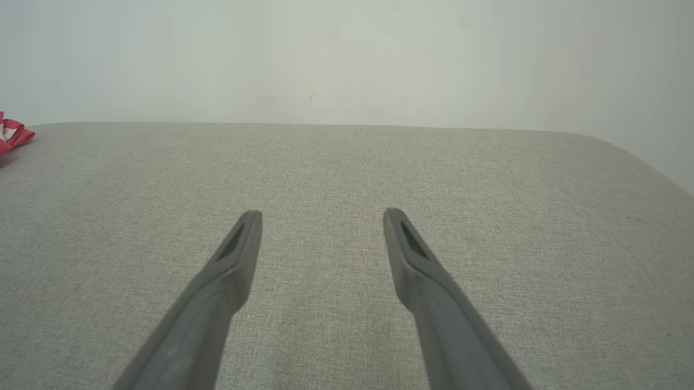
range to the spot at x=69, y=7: 0.568 metres
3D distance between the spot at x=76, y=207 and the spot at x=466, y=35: 0.614 metres
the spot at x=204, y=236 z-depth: 0.247 metres
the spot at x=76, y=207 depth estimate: 0.277 metres
